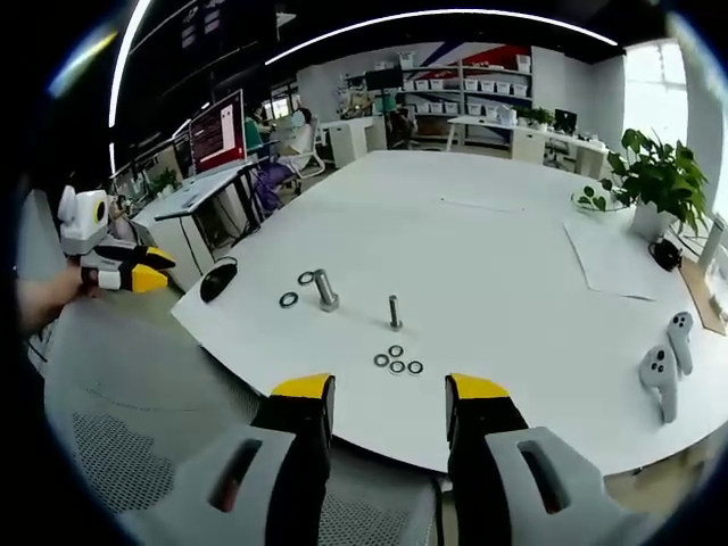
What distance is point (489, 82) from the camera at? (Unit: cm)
Roughly 360.8 cm from the viewpoint.
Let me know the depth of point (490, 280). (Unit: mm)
Depth: 371 mm.
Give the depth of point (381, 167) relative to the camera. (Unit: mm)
The depth is 912 mm.
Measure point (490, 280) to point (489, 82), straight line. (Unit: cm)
Estimated: 572.9 cm.
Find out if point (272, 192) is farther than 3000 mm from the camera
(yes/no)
No
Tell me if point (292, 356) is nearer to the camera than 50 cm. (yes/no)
Yes
